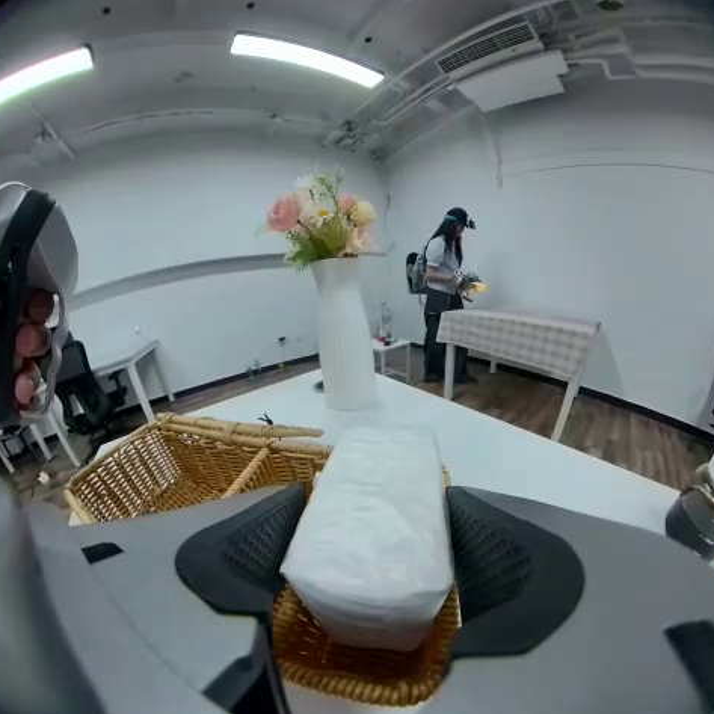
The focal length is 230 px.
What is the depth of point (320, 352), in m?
0.356
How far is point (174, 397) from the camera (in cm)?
216.8
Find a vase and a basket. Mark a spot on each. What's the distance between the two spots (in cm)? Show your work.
Vase: pixel (347, 373), depth ≈ 34.6 cm
Basket: pixel (177, 462), depth ≈ 20.9 cm
Gap across the image ≈ 21.8 cm
Depth gap = 34.6 - 20.9 = 13.7 cm
Straight-line distance = sqrt(gap across the image^2 + depth gap^2) = sqrt(21.8^2 + 13.7^2) = 25.7 cm
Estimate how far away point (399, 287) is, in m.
3.276
